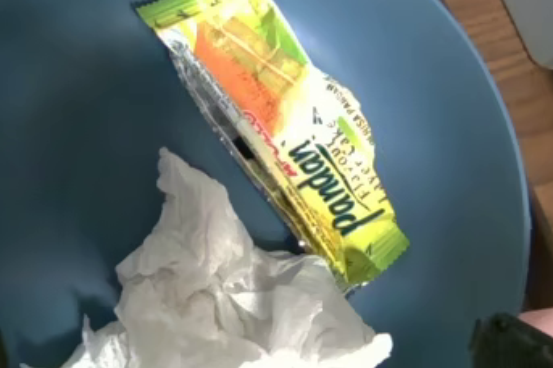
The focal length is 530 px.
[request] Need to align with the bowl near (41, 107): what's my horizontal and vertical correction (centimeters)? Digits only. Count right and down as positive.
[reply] -6.9, -0.6
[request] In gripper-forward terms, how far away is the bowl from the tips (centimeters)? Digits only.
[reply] 10.6
